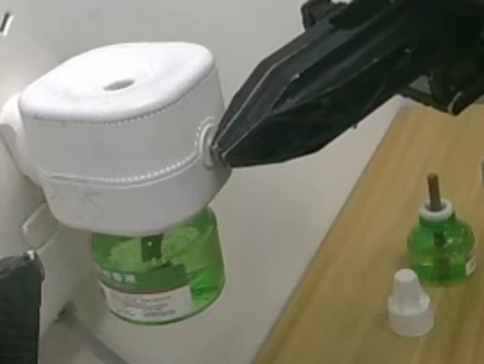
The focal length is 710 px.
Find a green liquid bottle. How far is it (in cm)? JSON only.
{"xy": [155, 275], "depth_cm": 21.2}
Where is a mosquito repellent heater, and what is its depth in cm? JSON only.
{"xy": [121, 126], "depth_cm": 18.6}
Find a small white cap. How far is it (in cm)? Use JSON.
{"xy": [407, 302], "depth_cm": 42.9}
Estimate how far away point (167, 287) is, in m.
0.215
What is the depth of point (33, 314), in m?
0.102
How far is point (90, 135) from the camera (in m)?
0.188
